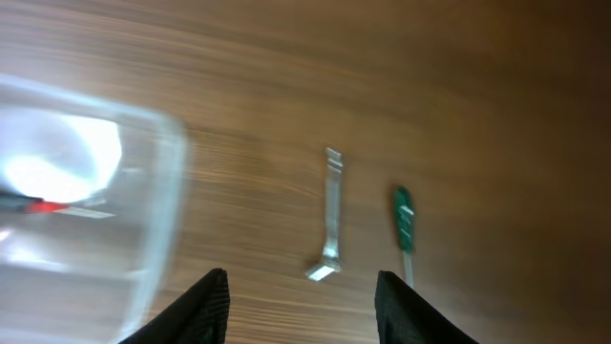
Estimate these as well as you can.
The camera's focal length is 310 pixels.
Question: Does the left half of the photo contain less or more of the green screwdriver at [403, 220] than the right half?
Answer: less

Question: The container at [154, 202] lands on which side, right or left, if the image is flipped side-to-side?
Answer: right

